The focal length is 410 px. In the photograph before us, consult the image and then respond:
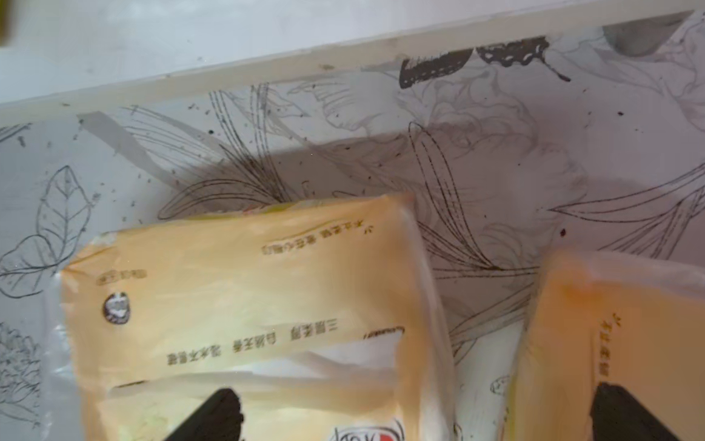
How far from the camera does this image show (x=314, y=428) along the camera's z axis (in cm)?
14.2

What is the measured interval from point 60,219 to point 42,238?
1.2 cm

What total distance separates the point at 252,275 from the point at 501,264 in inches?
3.52

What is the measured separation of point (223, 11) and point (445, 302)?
4.62 inches

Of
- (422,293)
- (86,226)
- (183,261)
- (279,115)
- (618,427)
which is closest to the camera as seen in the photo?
(618,427)

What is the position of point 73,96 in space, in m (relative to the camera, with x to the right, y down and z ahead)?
(-0.083, -0.036, 0.138)

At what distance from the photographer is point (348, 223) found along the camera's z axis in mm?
132

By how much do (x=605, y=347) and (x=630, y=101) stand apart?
0.293ft

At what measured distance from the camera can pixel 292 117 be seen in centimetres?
18.2

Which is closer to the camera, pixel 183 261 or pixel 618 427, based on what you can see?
pixel 618 427

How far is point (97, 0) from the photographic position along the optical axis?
0.113 m

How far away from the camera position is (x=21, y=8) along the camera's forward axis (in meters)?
0.140

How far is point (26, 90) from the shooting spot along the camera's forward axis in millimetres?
139

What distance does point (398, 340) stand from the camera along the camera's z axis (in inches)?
5.19

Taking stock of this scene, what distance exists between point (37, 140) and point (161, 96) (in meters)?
0.129

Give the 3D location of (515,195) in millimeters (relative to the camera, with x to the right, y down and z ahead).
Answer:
(63, -9, 149)

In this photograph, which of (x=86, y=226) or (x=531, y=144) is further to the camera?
(x=86, y=226)

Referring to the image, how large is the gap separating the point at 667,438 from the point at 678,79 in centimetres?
12.2

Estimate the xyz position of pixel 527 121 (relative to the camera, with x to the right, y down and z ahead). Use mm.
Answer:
(68, -36, 148)

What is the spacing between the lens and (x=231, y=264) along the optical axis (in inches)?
5.84

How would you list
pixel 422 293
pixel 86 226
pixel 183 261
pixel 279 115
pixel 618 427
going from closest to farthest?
pixel 618 427 → pixel 422 293 → pixel 183 261 → pixel 279 115 → pixel 86 226

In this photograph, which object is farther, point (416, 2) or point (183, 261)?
point (183, 261)

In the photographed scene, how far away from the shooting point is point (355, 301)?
136 millimetres
